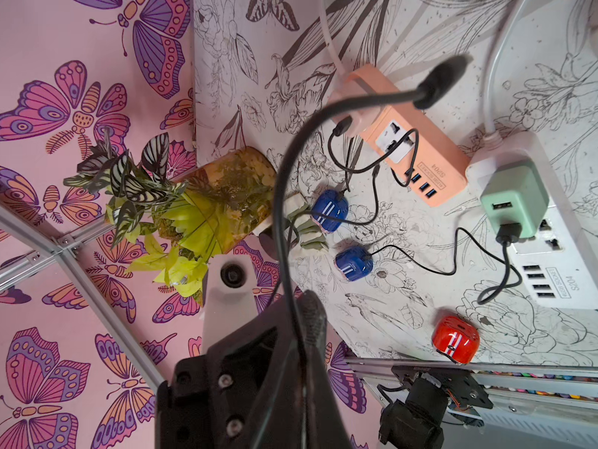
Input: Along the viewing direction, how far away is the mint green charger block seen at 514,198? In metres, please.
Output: 0.176 metres
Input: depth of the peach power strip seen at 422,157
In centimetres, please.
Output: 25.2 centimetres
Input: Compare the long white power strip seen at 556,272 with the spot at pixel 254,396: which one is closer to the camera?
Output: the spot at pixel 254,396
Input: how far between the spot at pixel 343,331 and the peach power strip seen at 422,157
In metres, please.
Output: 0.550 metres
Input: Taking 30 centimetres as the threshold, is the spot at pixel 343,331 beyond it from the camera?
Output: yes
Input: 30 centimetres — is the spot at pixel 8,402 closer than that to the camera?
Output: no
